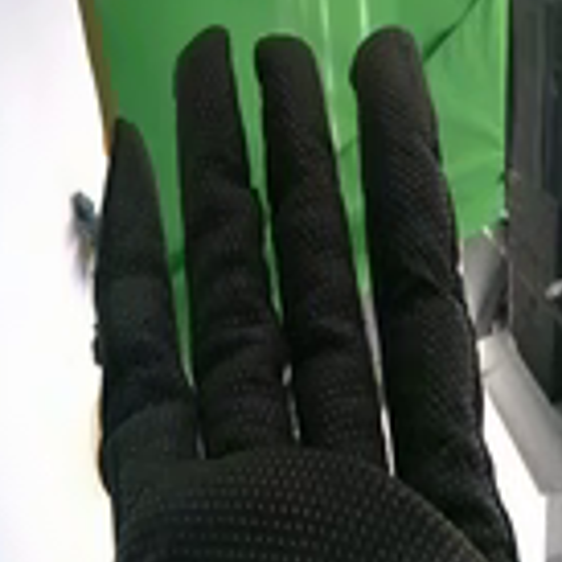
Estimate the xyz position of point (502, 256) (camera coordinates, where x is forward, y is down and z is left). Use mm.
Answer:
(4398, -134, -2144)

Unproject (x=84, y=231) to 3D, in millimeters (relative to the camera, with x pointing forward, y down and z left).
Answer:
(373, -22, 157)

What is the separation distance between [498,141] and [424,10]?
0.487 m

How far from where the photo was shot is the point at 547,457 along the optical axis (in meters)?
3.623

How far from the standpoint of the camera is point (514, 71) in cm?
333.6

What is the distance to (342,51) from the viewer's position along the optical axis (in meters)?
1.507

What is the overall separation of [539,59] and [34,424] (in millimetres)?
3483

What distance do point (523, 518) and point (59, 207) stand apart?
4.088 metres

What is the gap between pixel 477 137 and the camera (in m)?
1.729

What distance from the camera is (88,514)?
1.054 feet

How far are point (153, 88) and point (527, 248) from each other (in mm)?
3459

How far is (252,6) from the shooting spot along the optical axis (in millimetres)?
1429

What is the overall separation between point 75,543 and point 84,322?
0.097m

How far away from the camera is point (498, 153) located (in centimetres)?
178.2

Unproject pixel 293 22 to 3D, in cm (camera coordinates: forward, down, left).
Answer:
(146.1, -46.4, -4.0)

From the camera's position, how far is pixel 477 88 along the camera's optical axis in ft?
5.468

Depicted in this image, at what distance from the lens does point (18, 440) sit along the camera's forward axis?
0.251 m

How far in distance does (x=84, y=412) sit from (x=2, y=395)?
0.317 feet
